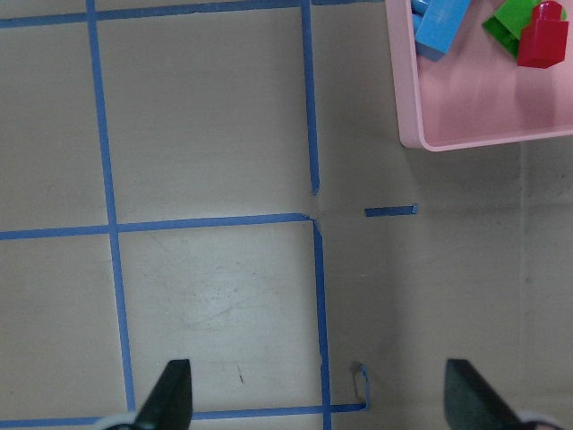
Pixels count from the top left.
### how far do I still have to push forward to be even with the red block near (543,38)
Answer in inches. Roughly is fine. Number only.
10

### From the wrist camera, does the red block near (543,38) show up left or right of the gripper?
right

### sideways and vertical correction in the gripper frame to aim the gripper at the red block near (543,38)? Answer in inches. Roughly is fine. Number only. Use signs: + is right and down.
(9, -8)

